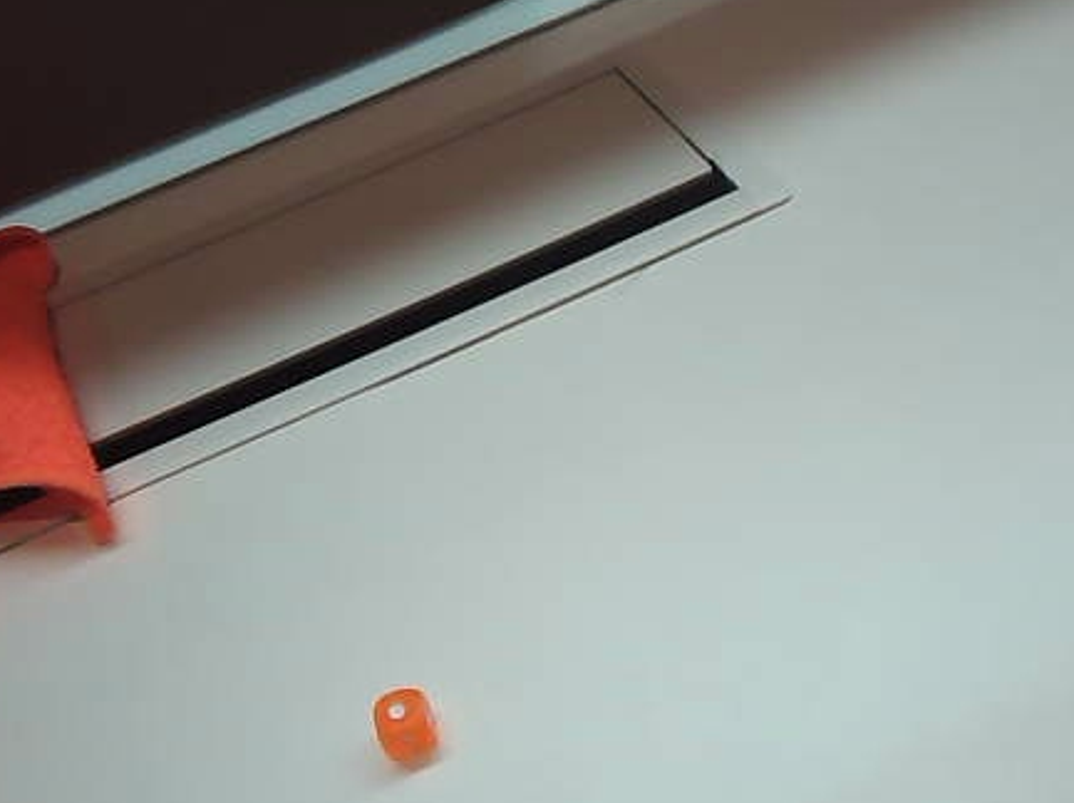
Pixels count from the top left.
Input: Determine the physical width of the tiny orange dice. In m, please. Format: JSON
Output: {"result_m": 0.014}
Input: Which one's further back, the tabletop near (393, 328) or the tiny orange dice? Format: JSON
Output: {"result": "tabletop"}
Input: The tabletop from the tiny orange dice near (408, 724), distance in m? Format: JSON
Output: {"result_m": 0.150}
